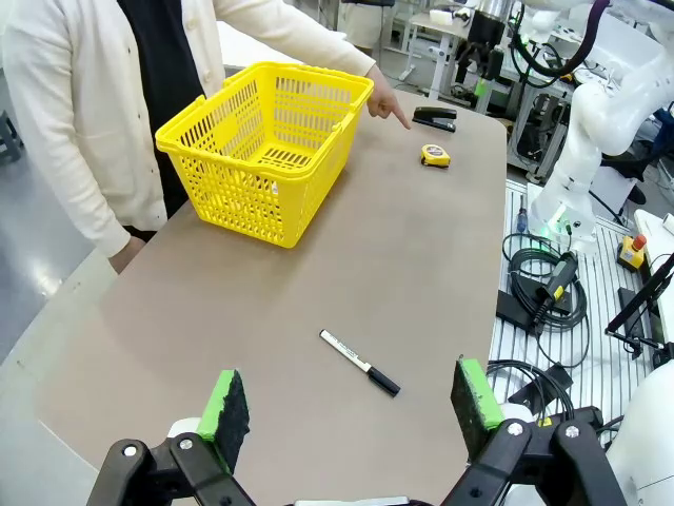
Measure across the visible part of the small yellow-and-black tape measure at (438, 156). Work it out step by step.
Physical size: about 6.7 cm
Edge pixels: (421, 154), (450, 158)
Size in pixels = sqrt((450 - 421)^2 + (158 - 154)^2) = 29 px
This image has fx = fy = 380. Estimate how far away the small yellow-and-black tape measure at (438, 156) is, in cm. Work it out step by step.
Depth = focal length * physical size / size in pixels = 380 * 6.7 / 29 = 87.8 cm
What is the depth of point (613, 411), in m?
0.600
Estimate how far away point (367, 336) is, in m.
0.540
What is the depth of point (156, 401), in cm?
44.7
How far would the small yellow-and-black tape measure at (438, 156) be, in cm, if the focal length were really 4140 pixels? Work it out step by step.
Depth = focal length * physical size / size in pixels = 4140 * 6.7 / 29 = 956.5 cm
